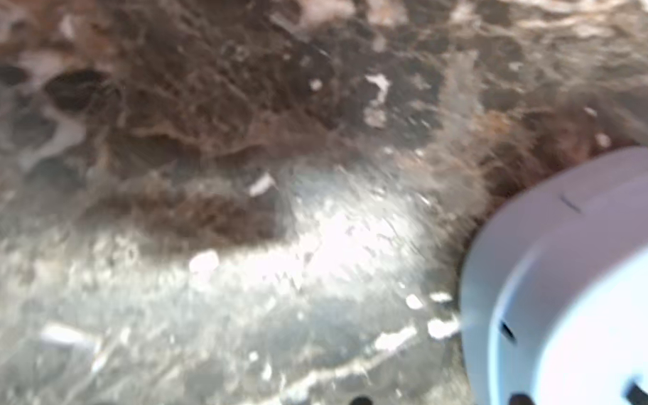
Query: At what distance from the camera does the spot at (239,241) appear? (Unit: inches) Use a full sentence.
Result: The spot at (239,241) is at a depth of 4.6 inches.
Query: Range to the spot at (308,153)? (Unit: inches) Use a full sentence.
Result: The photo places the spot at (308,153) at a depth of 4.4 inches.
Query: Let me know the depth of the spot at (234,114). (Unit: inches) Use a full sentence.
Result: Seen from the camera, the spot at (234,114) lies at a depth of 4.1 inches.
